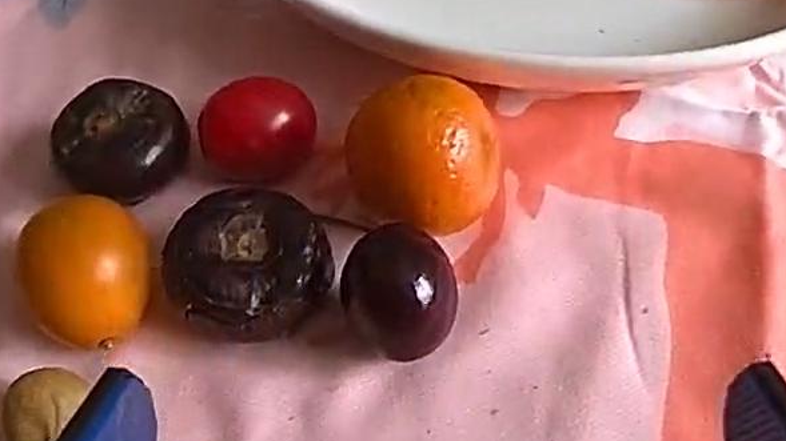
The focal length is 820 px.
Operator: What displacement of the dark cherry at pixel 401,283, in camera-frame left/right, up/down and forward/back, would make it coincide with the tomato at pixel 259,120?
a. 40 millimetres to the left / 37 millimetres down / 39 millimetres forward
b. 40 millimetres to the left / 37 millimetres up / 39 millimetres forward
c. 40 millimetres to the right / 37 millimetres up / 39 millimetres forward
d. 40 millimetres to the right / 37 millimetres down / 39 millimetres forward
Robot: b
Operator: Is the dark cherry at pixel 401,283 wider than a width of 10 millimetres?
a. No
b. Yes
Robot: b
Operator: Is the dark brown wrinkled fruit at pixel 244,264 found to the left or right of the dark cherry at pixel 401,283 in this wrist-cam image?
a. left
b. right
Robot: a
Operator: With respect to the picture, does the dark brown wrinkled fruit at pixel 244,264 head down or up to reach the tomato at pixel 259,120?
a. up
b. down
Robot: a
